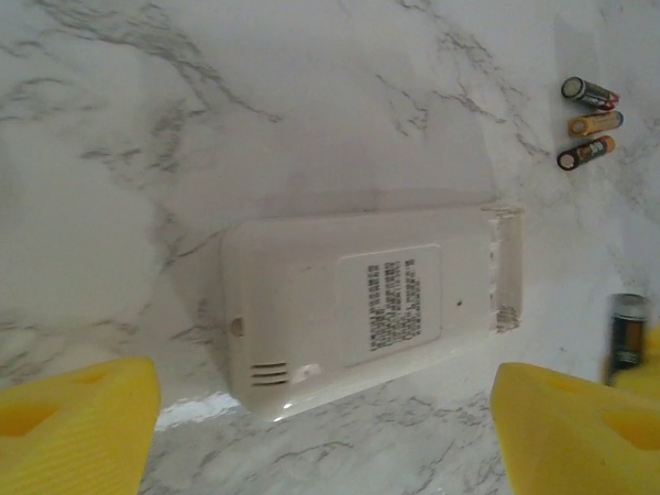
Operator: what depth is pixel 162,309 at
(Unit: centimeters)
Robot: Approximately 10.7 cm
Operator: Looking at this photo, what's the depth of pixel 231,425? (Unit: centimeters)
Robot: Approximately 12.0 cm
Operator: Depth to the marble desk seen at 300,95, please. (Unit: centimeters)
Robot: Approximately 12.7 cm
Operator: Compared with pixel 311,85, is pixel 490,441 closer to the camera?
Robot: No
